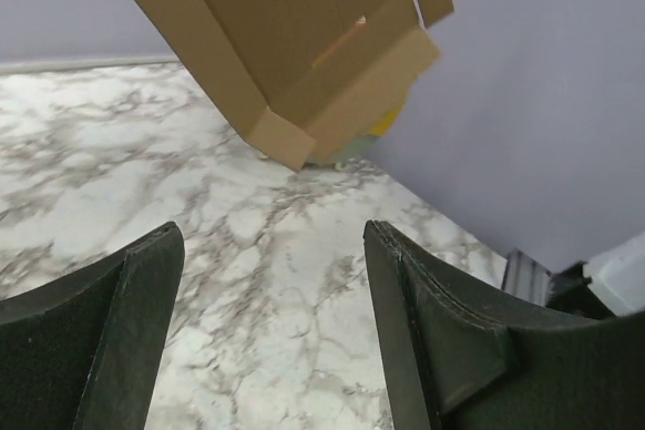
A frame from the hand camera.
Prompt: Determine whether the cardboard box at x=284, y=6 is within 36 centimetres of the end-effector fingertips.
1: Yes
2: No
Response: 1: Yes

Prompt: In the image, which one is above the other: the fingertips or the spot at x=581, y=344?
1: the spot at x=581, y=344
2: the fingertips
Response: 2: the fingertips

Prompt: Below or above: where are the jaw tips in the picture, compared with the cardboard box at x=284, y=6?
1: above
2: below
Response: 2: below

